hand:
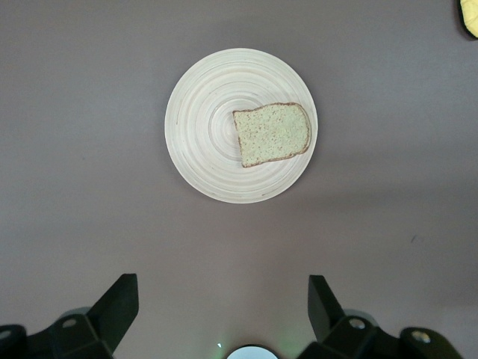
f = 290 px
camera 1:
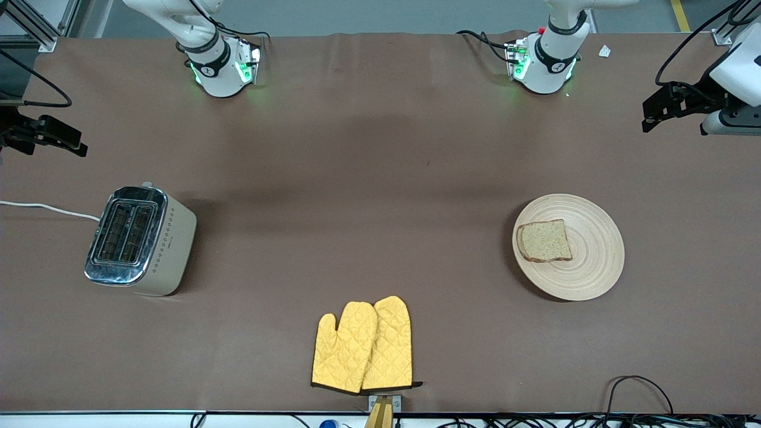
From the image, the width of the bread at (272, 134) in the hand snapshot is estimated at 14 centimetres.
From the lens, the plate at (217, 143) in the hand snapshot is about 61 centimetres away.
